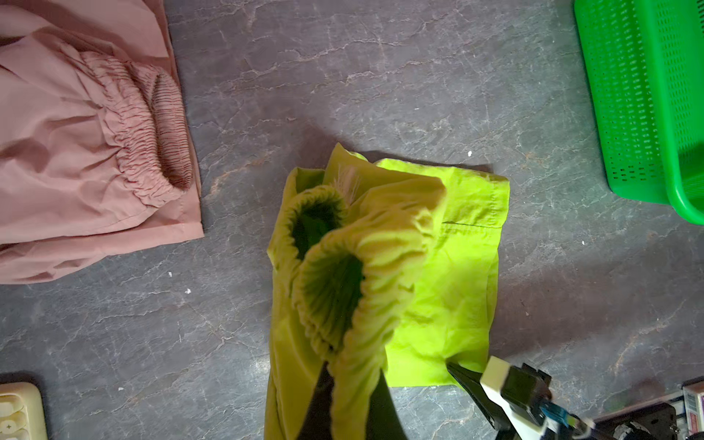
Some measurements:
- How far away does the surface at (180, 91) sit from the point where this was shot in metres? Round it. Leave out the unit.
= 0.30
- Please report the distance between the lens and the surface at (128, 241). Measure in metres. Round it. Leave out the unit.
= 0.27
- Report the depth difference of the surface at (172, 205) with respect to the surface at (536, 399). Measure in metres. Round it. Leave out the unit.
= 0.06
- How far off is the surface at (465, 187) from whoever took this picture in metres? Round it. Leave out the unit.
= 0.34
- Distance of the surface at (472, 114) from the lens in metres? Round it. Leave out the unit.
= 0.36
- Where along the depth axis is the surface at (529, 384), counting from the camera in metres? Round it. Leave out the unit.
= 0.23
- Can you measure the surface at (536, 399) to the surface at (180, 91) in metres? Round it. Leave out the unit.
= 0.49
